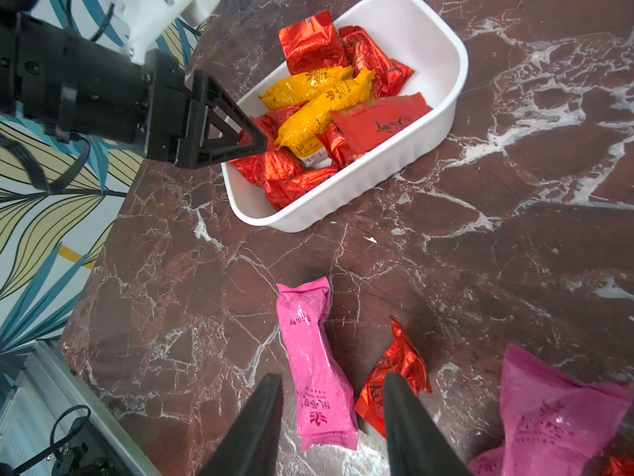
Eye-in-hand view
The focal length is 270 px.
Operator: What is the distance between the camera and the point at (265, 270) (mm)?
Robot: ~317 millimeters.
Operator: whats closer to the camera the point at (570, 93) or the point at (235, 379)
Robot: The point at (570, 93).
Operator: What distance separates the point at (486, 197) from the camera (mm)?
Robot: ~229 millimeters.
